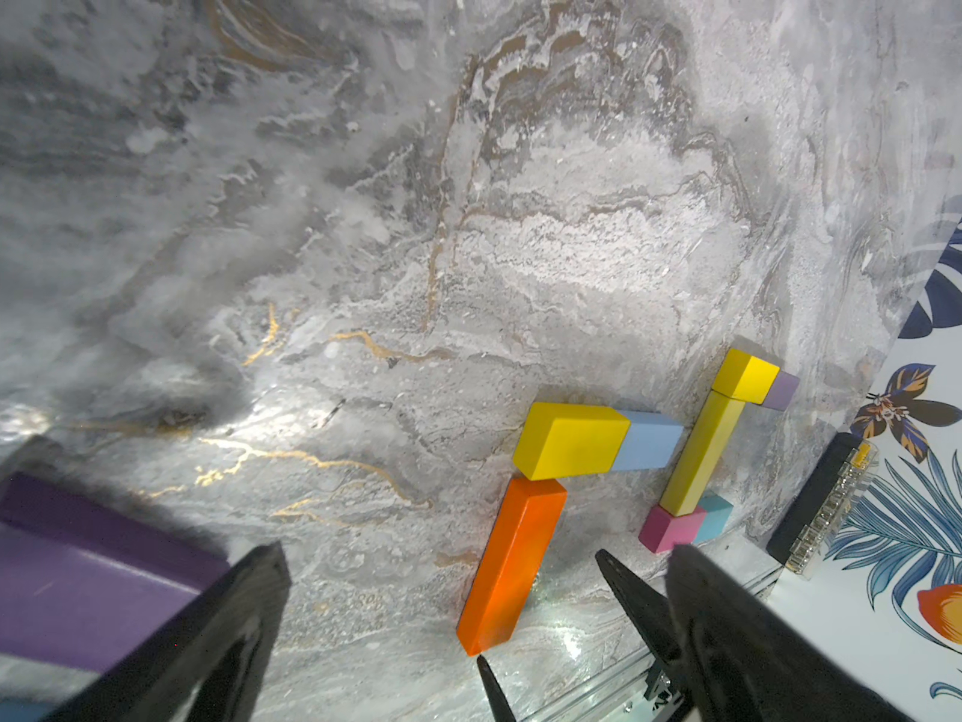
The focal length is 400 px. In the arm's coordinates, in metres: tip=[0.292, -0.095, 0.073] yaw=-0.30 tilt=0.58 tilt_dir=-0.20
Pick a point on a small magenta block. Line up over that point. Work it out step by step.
Small magenta block: at (667, 530)
Spot straight below the gripper: (379, 431)
Error right in the image ≈ 0.196 m
Error up in the image ≈ -0.148 m
Image right, in the arm's axes = (cos(yaw), sin(yaw)) = (cos(-0.30), sin(-0.30)) = (0.955, -0.296)
Image up, in the arm's axes = (-sin(yaw), cos(yaw)) = (0.296, 0.955)
Move = error right × image right + error up × image up = 0.196 × (0.955, -0.296) + (-0.148) × (0.296, 0.955) = (0.143, -0.199) m
Target = tip + move = (0.292, -0.095) + (0.143, -0.199) = (0.435, -0.294) m
Length of the move = √(0.143² + (-0.199)²) = 0.245 m
Lined up before moving (within 0.02 m)? 0.245 ≥ 0.02, so no
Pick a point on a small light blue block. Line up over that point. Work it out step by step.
Small light blue block: at (655, 432)
Spot straight below the gripper: (379, 431)
Error right in the image ≈ 0.150 m
Error up in the image ≈ -0.050 m
Image right, in the arm's axes = (cos(yaw), sin(yaw)) = (cos(-0.30), sin(-0.30)) = (0.955, -0.296)
Image up, in the arm's axes = (-sin(yaw), cos(yaw)) = (0.296, 0.955)
Move = error right × image right + error up × image up = 0.150 × (0.955, -0.296) + (-0.050) × (0.296, 0.955) = (0.128, -0.092) m
Target = tip + move = (0.292, -0.095) + (0.128, -0.092) = (0.420, -0.187) m
Length of the move = √(0.128² + (-0.092)²) = 0.158 m
Lined up before moving (within 0.02 m)? 0.158 ≥ 0.02, so no
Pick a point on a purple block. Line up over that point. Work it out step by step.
Purple block: at (46, 580)
Spot straight below the gripper: (379, 431)
Error right in the image ≈ -0.085 m
Error up in the image ≈ 0.000 m
Image right, in the arm's axes = (cos(yaw), sin(yaw)) = (cos(-0.30), sin(-0.30)) = (0.955, -0.296)
Image up, in the arm's axes = (-sin(yaw), cos(yaw)) = (0.296, 0.955)
Move = error right × image right + error up × image up = -0.085 × (0.955, -0.296) + 0.000 × (0.296, 0.955) = (-0.081, 0.025) m
Target = tip + move = (0.292, -0.095) + (-0.081, 0.025) = (0.211, -0.070) m
Length of the move = √((-0.081)² + 0.025²) = 0.085 m
Lined up before moving (within 0.02 m)? 0.085 ≥ 0.02, so no
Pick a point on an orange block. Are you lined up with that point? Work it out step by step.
Orange block: at (523, 527)
Spot straight below the gripper: (379, 431)
Error right in the image ≈ 0.060 m
Error up in the image ≈ -0.067 m
Image right, in the arm's axes = (cos(yaw), sin(yaw)) = (cos(-0.30), sin(-0.30)) = (0.955, -0.296)
Image up, in the arm's axes = (-sin(yaw), cos(yaw)) = (0.296, 0.955)
Move = error right × image right + error up × image up = 0.060 × (0.955, -0.296) + (-0.067) × (0.296, 0.955) = (0.037, -0.082) m
Target = tip + move = (0.292, -0.095) + (0.037, -0.082) = (0.329, -0.177) m
Length of the move = √(0.037² + (-0.082)²) = 0.090 m
Lined up (within 0.02 m)? 0.090 ≥ 0.02, so no
